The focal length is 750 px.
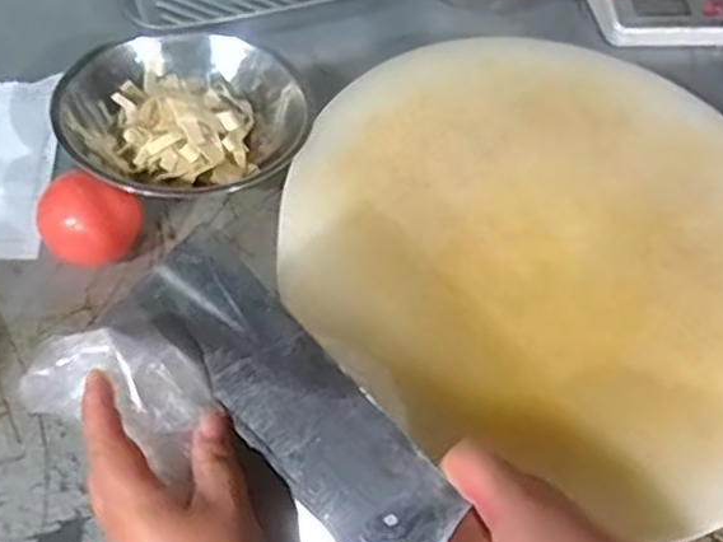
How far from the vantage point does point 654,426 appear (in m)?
0.496

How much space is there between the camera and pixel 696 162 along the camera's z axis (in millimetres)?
606

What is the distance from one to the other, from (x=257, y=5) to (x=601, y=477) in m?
0.519

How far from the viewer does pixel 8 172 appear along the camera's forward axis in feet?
1.906

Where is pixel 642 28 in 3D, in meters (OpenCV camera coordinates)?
(0.286, -0.248, 0.748)

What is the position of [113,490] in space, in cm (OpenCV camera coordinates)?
(-10.9, 9.6, 34.1)

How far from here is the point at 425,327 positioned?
0.506 m

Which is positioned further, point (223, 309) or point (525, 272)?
point (525, 272)

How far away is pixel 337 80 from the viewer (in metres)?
0.685

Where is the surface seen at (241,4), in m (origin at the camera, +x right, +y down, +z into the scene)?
(-0.116, -0.259, 0.715)

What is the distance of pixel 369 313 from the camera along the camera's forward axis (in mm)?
507

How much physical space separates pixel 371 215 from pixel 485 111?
0.477ft

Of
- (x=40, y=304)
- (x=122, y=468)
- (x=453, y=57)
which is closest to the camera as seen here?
(x=122, y=468)

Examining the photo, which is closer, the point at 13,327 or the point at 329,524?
the point at 329,524

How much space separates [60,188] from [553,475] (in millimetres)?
375

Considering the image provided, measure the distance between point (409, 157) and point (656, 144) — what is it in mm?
211

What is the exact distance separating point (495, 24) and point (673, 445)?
1.493 feet

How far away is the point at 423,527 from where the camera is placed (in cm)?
35.5

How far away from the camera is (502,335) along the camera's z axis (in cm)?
51.1

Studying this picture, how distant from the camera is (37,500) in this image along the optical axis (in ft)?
1.548

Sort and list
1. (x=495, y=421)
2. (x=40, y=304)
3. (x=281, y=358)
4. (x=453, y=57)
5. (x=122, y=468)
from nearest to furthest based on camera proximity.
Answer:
1. (x=122, y=468)
2. (x=281, y=358)
3. (x=495, y=421)
4. (x=40, y=304)
5. (x=453, y=57)

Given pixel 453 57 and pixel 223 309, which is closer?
pixel 223 309

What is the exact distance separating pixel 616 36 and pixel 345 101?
334 millimetres
